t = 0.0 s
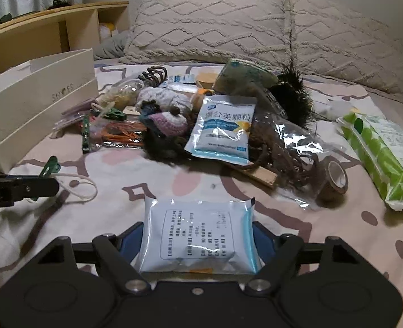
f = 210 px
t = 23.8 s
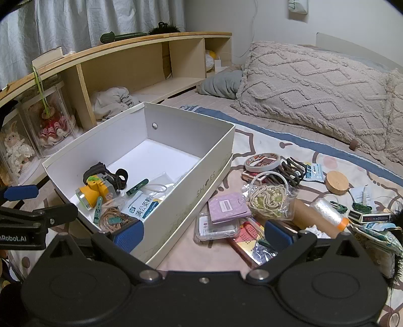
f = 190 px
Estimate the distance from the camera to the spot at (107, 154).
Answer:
From the look of it, the spot at (107, 154) is 40.9 cm from the camera.
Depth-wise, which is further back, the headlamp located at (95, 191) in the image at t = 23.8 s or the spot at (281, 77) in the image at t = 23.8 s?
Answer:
Ranking the headlamp located at (95, 191) in the image at t = 23.8 s and the spot at (281, 77) in the image at t = 23.8 s by depth, the farther comes out as the spot at (281, 77) in the image at t = 23.8 s.
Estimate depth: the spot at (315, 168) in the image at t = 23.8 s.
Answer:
The range from the camera to the spot at (315, 168) in the image at t = 23.8 s is 41.9 cm.
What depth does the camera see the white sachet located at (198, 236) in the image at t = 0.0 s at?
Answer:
The distance from the camera to the white sachet located at (198, 236) in the image at t = 0.0 s comes out to 12.1 cm.
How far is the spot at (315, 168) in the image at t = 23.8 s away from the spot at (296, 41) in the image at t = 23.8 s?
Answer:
The straight-line distance between the spot at (315, 168) in the image at t = 23.8 s and the spot at (296, 41) in the image at t = 23.8 s is 91.8 cm.
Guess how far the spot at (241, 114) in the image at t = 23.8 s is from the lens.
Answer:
The spot at (241, 114) in the image at t = 23.8 s appears at a camera distance of 69.8 cm.
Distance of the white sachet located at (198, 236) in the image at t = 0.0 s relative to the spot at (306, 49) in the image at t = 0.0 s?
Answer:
Taking depth into account, the spot at (306, 49) in the image at t = 0.0 s and the white sachet located at (198, 236) in the image at t = 0.0 s are 82.6 cm apart.
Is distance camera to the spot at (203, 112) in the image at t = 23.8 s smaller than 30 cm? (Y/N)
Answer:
N.
